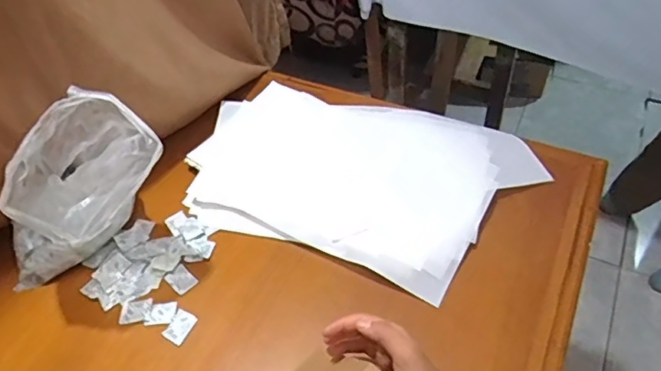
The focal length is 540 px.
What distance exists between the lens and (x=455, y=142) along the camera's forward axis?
2.656 feet

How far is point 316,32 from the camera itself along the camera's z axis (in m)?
1.944

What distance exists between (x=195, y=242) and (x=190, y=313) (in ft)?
0.348

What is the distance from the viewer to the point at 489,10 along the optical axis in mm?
1069

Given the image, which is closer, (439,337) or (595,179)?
(439,337)

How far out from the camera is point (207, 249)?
74.3 centimetres

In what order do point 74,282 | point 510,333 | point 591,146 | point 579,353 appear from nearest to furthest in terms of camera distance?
point 510,333 → point 74,282 → point 579,353 → point 591,146

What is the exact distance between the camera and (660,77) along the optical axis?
986mm

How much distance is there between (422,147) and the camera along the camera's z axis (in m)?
0.817

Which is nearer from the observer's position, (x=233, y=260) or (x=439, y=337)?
(x=439, y=337)

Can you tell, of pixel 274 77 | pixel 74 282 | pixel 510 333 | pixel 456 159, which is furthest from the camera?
pixel 274 77

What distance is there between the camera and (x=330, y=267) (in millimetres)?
703

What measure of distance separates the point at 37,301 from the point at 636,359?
1.317m

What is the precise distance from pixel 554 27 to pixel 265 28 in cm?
56.0

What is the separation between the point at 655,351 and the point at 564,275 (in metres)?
0.868

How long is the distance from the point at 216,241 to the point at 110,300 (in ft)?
0.501

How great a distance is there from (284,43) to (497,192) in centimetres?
64.5

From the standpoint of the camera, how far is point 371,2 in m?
1.079

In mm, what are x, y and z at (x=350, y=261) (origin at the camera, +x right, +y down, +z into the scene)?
(26, 98, 696)

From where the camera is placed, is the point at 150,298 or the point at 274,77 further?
the point at 274,77

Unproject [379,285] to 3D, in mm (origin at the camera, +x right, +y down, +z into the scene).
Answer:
(62, 125, 680)

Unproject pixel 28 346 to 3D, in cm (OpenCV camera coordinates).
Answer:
(-37.3, 20.0, 67.1)

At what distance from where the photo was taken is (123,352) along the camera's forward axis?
65.6 centimetres
